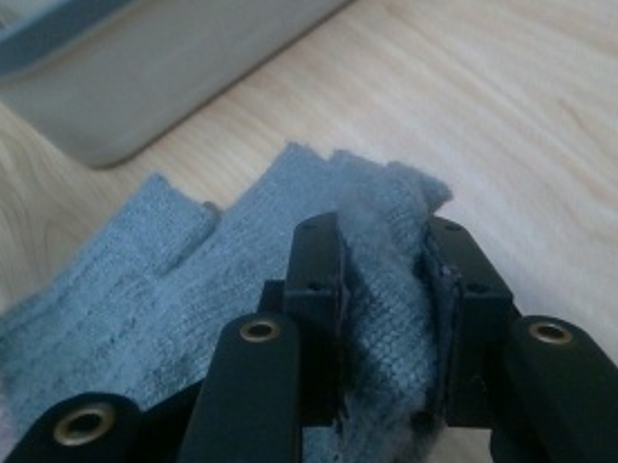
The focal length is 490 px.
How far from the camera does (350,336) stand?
86 millimetres

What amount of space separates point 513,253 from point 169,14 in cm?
18.3

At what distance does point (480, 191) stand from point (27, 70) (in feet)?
0.634

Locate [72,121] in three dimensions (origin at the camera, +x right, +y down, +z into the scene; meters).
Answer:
(-0.110, -0.051, 0.232)

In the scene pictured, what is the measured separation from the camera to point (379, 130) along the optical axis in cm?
23.7

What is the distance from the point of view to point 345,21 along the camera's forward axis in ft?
0.926

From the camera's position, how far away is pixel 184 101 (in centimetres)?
26.1

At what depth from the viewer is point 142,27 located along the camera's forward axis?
0.719 ft

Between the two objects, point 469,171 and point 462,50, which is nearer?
point 469,171

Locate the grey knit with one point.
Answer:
[178,269]

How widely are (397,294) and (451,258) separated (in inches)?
0.46

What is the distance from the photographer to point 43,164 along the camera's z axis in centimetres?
28.2

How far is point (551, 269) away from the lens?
0.184 metres

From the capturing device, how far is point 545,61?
9.23 inches

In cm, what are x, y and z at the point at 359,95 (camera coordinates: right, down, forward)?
(2.6, -7.1, 25.1)

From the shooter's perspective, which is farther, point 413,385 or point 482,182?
point 482,182

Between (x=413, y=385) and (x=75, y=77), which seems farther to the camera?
(x=75, y=77)

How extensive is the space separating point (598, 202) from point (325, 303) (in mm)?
164
